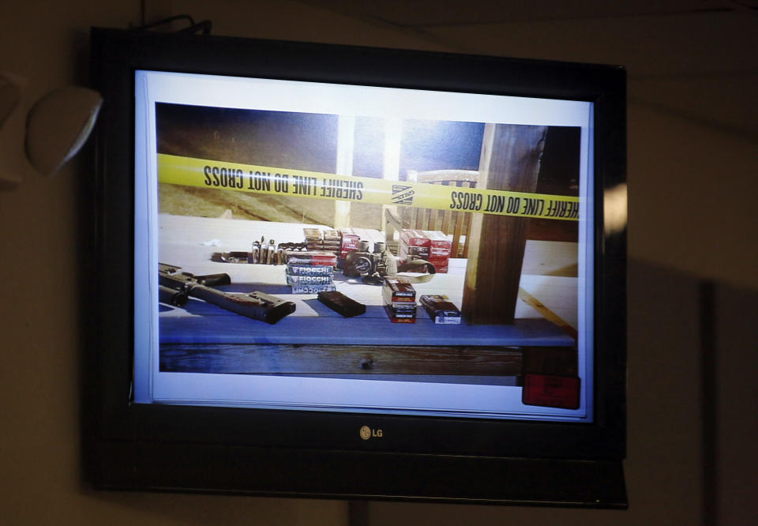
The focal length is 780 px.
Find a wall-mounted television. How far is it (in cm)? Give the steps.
Pixel: (355, 273)
Endpoints: (91, 234), (624, 313)
Apparent size = sqrt((624 - 91)**2 + (313 - 234)**2) = 539 px
Physical size ~ 80.0 cm
Depth = focal length * physical size / apparent size = 780 * 80.0 / 539 = 115.8 cm
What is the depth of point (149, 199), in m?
1.129
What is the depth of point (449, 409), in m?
1.166
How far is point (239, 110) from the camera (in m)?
1.138
